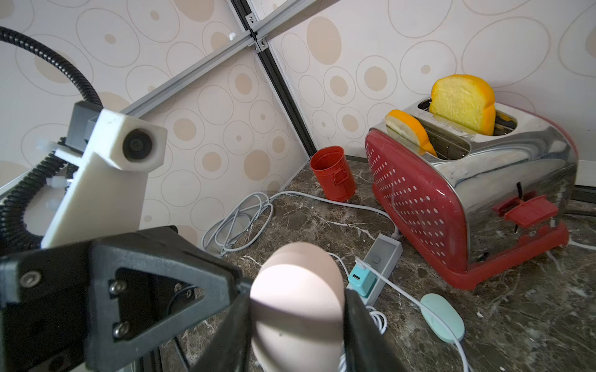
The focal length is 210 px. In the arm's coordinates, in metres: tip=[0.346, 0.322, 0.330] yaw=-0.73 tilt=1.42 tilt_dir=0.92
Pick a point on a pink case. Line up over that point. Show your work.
Pink case: pixel (296, 305)
Going straight down, the gripper lands at: (298, 303)
Gap right in the image: about 0.005 m
Gap up in the image: about -0.007 m
Image right, in the arm's axes = (cos(yaw), sin(yaw)) = (cos(-0.73), sin(-0.73)) = (0.745, -0.667)
Image up, in the arm's axes = (-sin(yaw), cos(yaw)) = (0.667, 0.745)
Move = gap right * image right + gap up * image up = 0.005 * (0.745, -0.667) + (-0.007) * (0.667, 0.745) = (-0.001, -0.009) m
Target = tip + move = (0.346, 0.322) + (-0.001, -0.009) = (0.345, 0.313) m
Length of the move = sqrt((-0.001)^2 + (-0.009)^2) = 0.009 m
Already lined up (within 0.02 m)? 0.009 < 0.02, so yes
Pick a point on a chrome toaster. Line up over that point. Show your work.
Chrome toaster: pixel (516, 160)
Going straight down, the gripper lands at: (298, 303)
Gap right in the image: about 0.214 m
Gap up in the image: about 0.163 m
Image right, in the arm's axes = (cos(yaw), sin(yaw)) = (cos(-0.73), sin(-0.73)) = (0.745, -0.667)
Image up, in the arm's axes = (-sin(yaw), cos(yaw)) = (0.667, 0.745)
Move = gap right * image right + gap up * image up = 0.214 * (0.745, -0.667) + 0.163 * (0.667, 0.745) = (0.268, -0.021) m
Target = tip + move = (0.346, 0.322) + (0.268, -0.021) = (0.614, 0.301) m
Length of the move = sqrt(0.268^2 + (-0.021)^2) = 0.269 m
Already lined up (within 0.02 m)? 0.269 >= 0.02, so no
